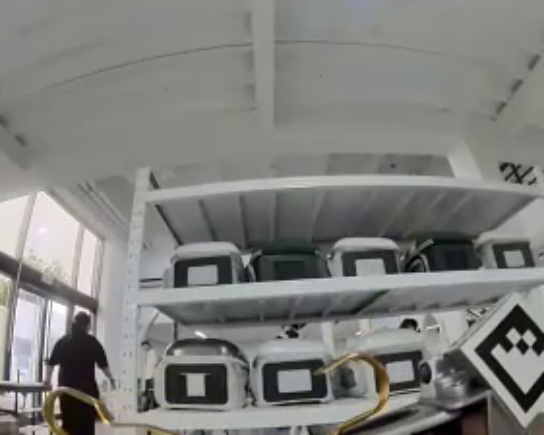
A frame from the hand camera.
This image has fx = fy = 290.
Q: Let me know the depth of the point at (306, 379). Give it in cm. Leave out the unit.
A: 87.6
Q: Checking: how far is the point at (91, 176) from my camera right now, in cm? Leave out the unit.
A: 196.4
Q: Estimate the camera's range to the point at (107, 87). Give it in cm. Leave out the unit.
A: 172.2
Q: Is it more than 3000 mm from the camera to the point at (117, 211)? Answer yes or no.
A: yes
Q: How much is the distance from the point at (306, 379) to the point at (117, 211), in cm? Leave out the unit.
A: 517.9
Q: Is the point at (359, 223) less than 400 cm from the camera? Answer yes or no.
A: yes
